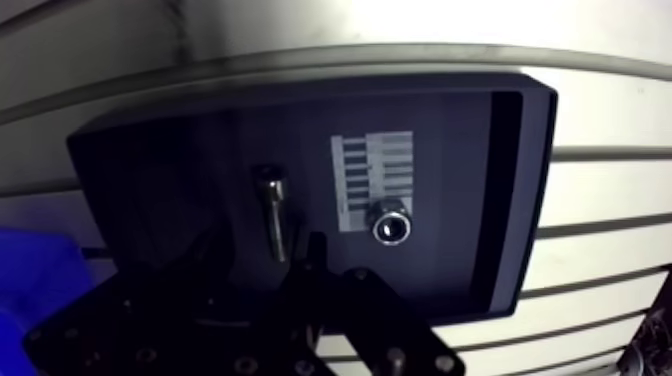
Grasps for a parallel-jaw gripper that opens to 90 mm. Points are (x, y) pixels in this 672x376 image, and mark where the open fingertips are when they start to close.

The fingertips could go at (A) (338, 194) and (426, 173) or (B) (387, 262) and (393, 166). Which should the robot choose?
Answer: B

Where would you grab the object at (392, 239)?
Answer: [[347, 226], [431, 208]]

